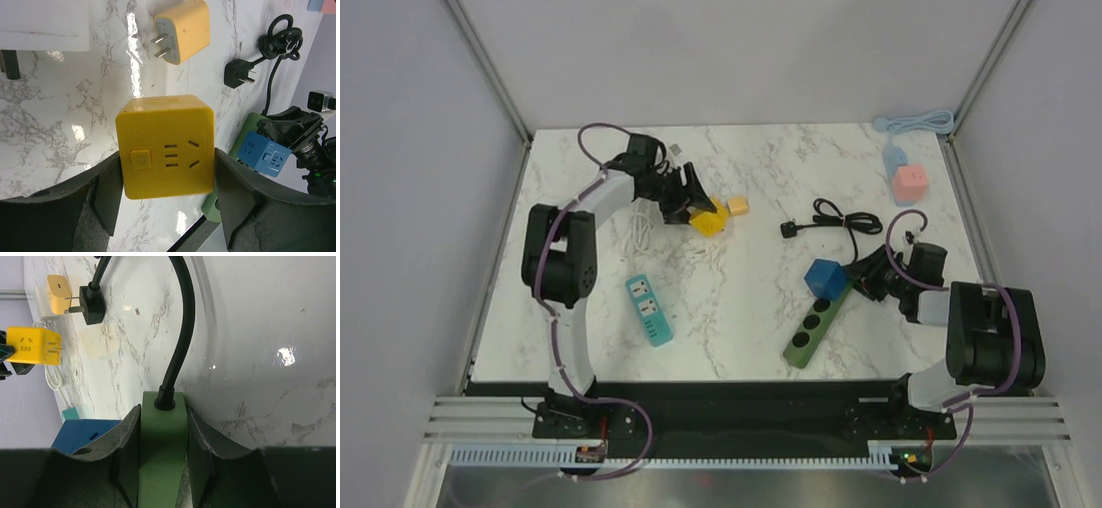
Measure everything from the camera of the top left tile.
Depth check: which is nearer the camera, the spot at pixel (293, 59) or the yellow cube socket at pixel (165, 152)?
The yellow cube socket at pixel (165, 152).
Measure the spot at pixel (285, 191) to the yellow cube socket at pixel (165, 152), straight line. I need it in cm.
Roughly 6.4 cm.
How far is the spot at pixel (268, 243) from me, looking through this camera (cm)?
Roughly 6.7 cm.
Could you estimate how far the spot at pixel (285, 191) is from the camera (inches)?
Roughly 2.9 in.
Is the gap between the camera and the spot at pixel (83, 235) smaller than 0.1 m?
Yes.
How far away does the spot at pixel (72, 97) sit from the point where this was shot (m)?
Roughly 0.152 m.
